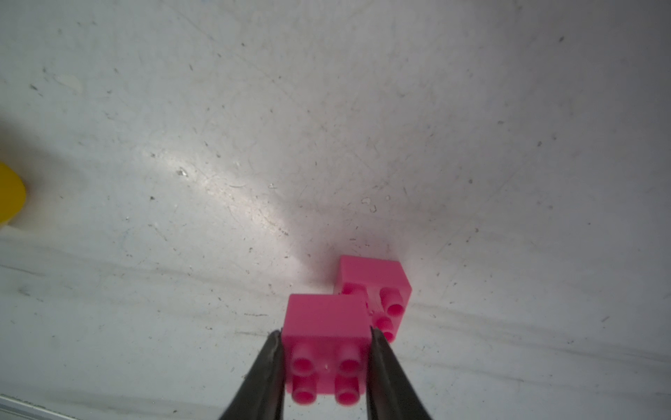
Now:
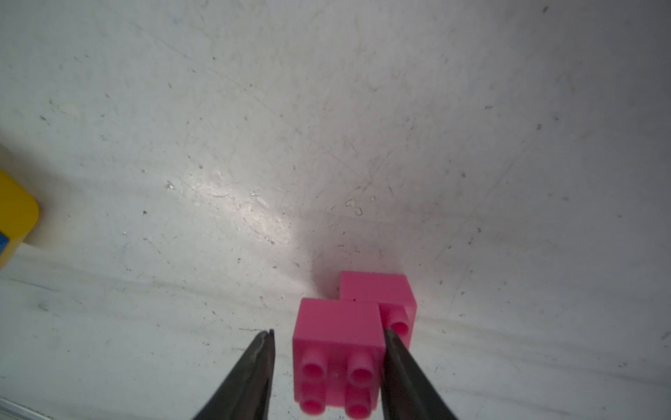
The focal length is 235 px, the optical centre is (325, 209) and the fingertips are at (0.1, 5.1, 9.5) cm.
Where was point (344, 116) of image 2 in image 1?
[371, 117]
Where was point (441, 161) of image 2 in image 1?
[453, 168]
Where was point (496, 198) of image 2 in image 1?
[495, 203]
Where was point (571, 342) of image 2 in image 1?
[536, 324]
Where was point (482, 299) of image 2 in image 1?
[470, 289]
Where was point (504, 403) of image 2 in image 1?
[475, 374]
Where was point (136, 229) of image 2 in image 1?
[140, 215]
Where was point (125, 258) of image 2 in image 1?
[126, 244]
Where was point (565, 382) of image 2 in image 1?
[526, 356]
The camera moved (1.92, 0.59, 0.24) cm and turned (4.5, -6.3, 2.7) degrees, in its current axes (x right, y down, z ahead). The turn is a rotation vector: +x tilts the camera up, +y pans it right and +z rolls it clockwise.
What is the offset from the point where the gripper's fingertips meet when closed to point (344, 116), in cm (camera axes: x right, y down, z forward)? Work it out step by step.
Match in image 1: (371, 117)
Lens distortion: small
Without the rotation = (371, 117) rotated by (-4.5, 6.3, -2.7) degrees = (393, 133)
Shift in x = 393 - 344 = 49 px
Pixels from centre = 393 - 325 = 68 px
Depth = (focal length * move right - pixels from centre * move ahead) / shift = (235 * 1.92 - 68 * 0.24) / 49 = (451.2 - 16.32) / 49 = 434.88 / 49 = 8.9 cm
Right of the camera ~ 0.7 cm
Down from the camera ~ -3.3 cm
From the fingertips = (right, down, depth) - fingertips = (0.7, -3.3, 8.9) - (0.1, 5.1, 9.5) = (0.6, -8.4, -0.6) cm
Would the fingertips close on that exact spot? no
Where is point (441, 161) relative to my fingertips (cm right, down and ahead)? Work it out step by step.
Match in image 1: (453, 168)
Lens distortion: small
Without the rotation = (453, 168) rotated by (-4.5, 6.3, -2.7) degrees = (485, 178)
Shift in x = 485 - 441 = 44 px
Pixels from centre = 485 - 325 = 160 px
Depth = (focal length * move right - pixels from centre * move ahead) / shift = (235 * 1.92 - 160 * 0.24) / 44 = (451.2 - 38.4) / 44 = 412.8 / 44 = 9.4 cm
Right of the camera = (x - centre x) * depth / focal length = (441 - 325) * 9.4 / 235 = 4.6 cm
Down from the camera = (y - centre y) * depth / focal length = (161 - 209) * 9.4 / 235 = -1.9 cm
From the fingertips = (right, down, depth) - fingertips = (4.6, -1.9, 9.4) - (0.1, 5.1, 9.5) = (4.5, -7.0, -0.1) cm
Would the fingertips close on that exact spot? no
